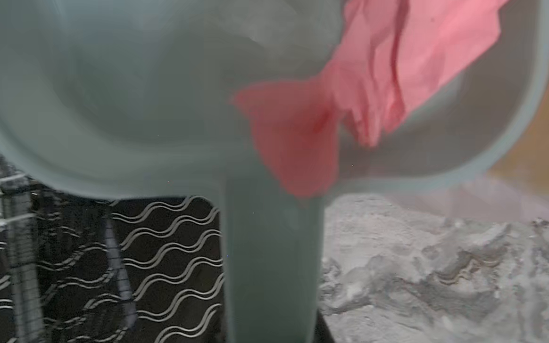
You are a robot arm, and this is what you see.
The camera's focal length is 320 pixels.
**How far does point (x=6, y=273) lie from the point of view of this shot (cm)? Reply in plain English.**
The camera is 45.9 cm from point (x=6, y=273).

**depth of point (x=333, y=310)
Measure in cm. Reply in plain English.**
53.4 cm from the camera.

**Point (x=33, y=282) — depth (cm)? Reply in plain English.**
Around 45.5 cm.

